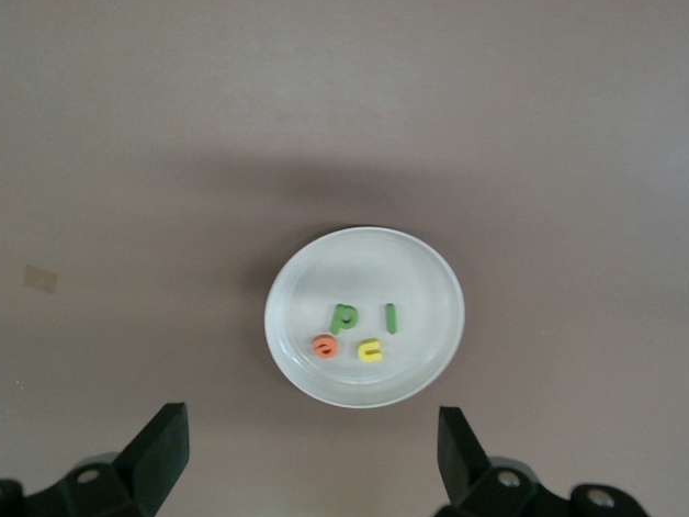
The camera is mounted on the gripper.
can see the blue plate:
0.
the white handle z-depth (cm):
Can't see any white handle.
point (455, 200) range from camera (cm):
41.9
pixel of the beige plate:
(353, 269)
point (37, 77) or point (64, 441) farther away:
point (64, 441)
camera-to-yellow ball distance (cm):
Not in the image.
